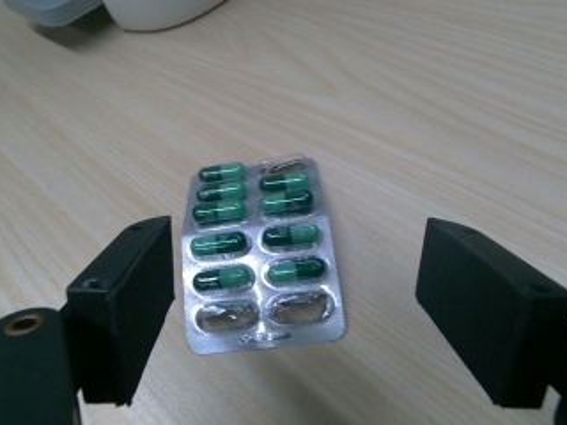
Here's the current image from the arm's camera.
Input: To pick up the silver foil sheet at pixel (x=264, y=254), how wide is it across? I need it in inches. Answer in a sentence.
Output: To grasp the silver foil sheet at pixel (x=264, y=254), the gripper must open about 2.2 inches.
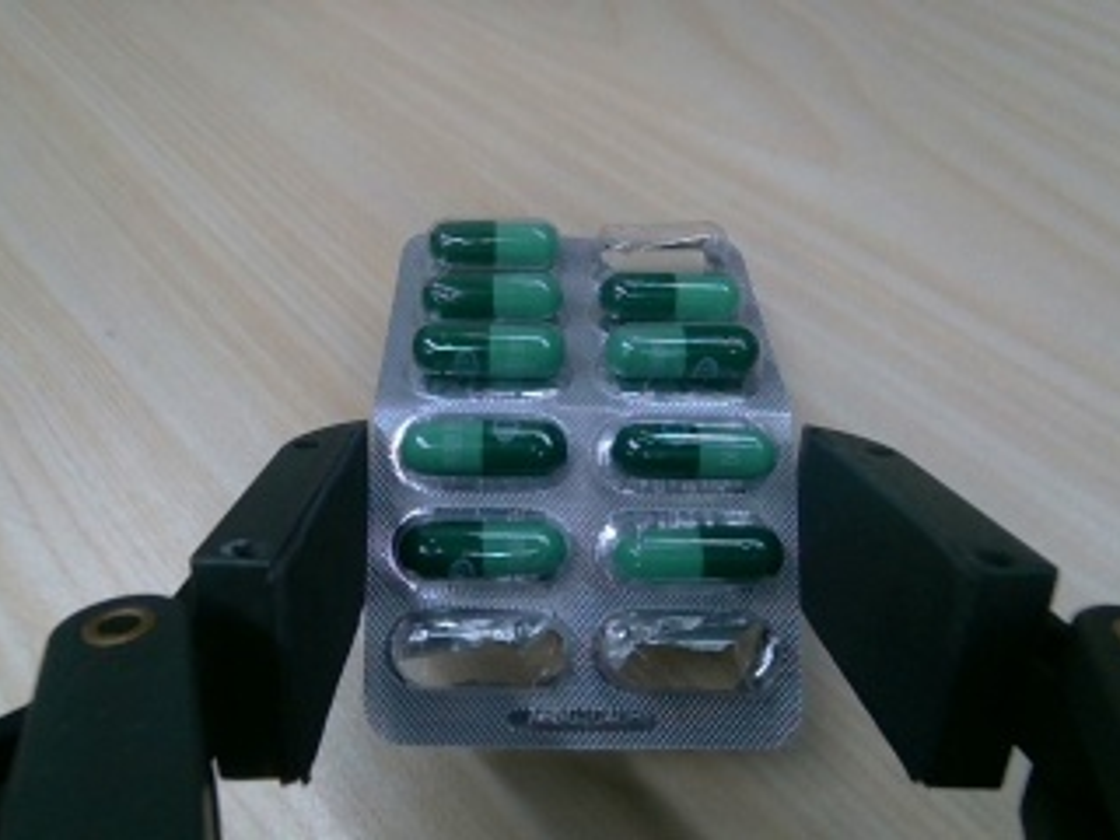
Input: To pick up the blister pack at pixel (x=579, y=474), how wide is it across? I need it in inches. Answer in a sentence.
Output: To grasp the blister pack at pixel (x=579, y=474), the gripper must open about 1.9 inches.
